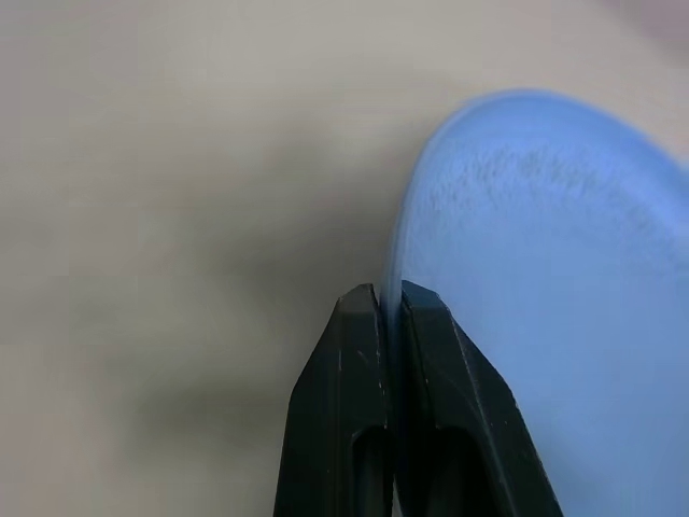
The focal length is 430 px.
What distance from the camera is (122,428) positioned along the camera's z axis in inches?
3.71

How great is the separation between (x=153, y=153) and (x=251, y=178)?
0.031 meters

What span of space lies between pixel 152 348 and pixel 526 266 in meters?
0.117

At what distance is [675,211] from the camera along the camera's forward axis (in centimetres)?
19.0

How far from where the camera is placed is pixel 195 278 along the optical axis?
0.118 metres

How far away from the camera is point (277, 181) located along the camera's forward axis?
0.471ft

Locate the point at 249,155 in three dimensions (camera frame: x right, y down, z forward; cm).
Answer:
(-3.2, -3.6, 14.6)

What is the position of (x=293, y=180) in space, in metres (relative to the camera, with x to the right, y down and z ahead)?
(-0.017, -0.027, 0.145)

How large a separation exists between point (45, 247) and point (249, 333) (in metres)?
0.057

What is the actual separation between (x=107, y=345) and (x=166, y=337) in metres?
0.013

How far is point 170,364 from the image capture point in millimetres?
104

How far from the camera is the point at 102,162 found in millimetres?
127

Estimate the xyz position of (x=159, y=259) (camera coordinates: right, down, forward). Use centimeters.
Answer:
(-5.1, 0.0, 11.8)

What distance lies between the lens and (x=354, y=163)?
6.00 inches

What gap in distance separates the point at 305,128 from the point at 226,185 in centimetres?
4.0

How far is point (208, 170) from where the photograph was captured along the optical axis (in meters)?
0.138

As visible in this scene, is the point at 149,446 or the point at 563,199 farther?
the point at 563,199

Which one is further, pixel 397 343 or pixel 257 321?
pixel 257 321

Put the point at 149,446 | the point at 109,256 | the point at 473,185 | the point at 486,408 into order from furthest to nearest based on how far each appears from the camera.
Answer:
1. the point at 473,185
2. the point at 109,256
3. the point at 149,446
4. the point at 486,408

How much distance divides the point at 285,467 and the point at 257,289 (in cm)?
7.0

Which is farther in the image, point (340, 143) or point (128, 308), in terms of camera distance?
point (340, 143)

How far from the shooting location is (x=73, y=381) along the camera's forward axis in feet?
0.317

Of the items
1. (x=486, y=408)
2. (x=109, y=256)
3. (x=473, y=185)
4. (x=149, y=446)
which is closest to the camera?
(x=486, y=408)
